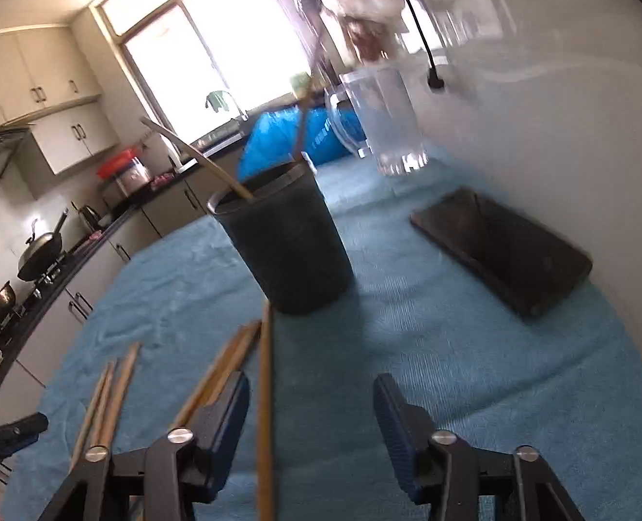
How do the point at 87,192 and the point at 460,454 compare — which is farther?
the point at 87,192

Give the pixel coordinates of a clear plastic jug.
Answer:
[383,117]

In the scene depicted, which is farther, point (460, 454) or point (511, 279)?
point (511, 279)

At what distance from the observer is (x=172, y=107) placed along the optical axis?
180.3cm

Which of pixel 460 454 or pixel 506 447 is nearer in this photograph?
pixel 460 454

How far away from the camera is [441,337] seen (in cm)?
16.6

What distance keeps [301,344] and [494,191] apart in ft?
0.82

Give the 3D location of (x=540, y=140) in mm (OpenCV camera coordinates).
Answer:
(286, -170, 288)

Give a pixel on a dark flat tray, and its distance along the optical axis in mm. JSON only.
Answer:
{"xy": [504, 252], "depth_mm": 188}

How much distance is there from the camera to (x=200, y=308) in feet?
0.99

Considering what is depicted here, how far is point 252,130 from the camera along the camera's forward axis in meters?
1.49

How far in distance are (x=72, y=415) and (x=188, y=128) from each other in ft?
7.08

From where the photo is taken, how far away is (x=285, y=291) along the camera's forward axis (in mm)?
208

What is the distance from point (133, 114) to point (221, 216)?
2266mm

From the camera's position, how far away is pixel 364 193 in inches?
14.74

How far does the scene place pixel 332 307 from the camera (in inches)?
8.89

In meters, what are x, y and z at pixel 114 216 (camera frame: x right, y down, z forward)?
(-1.296, -0.326, 1.550)

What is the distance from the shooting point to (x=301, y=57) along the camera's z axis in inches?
64.91

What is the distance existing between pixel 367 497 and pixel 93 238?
5.368ft
